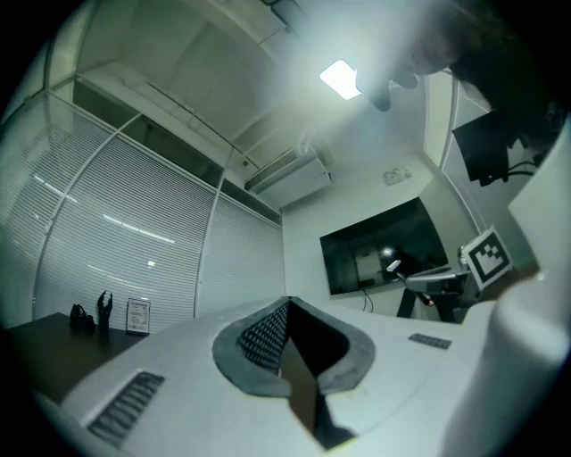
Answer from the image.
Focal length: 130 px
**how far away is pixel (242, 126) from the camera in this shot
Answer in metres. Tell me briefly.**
Somewhere near 1.77 m.

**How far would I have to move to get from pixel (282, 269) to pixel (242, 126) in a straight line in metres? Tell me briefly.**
Estimated: 2.38 m.

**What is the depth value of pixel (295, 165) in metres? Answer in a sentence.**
It's 1.73 m away.

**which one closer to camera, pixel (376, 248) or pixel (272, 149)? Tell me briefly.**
Pixel (376, 248), by the look of it.

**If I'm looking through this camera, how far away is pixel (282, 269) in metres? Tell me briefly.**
Depth: 2.10 m.

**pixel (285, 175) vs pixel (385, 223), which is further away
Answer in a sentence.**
Pixel (285, 175) is further.

